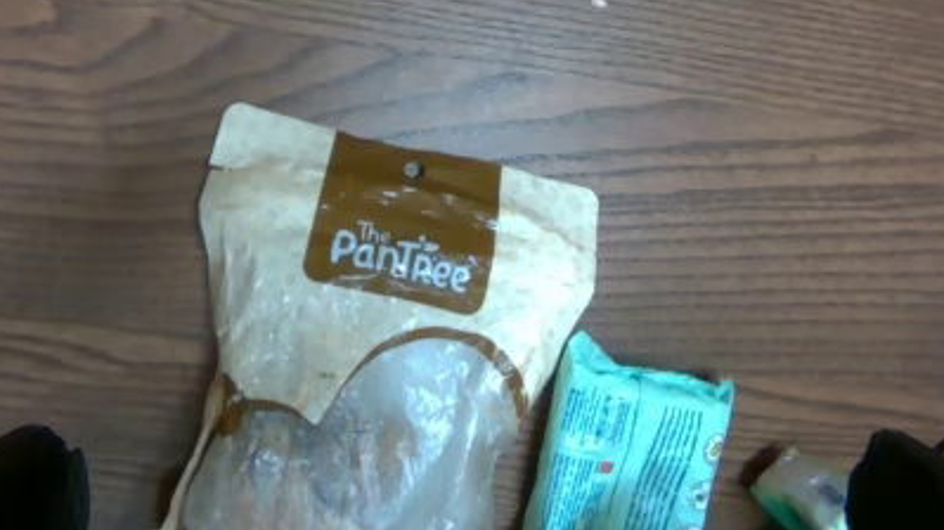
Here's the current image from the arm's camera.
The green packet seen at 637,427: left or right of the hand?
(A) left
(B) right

B

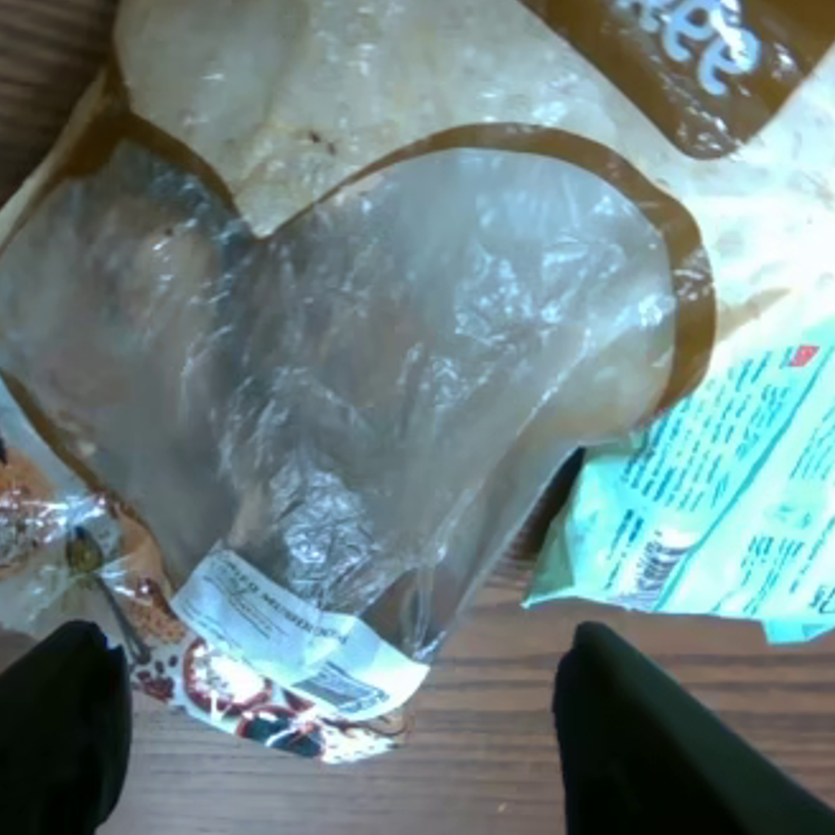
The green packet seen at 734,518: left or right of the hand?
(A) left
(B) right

B

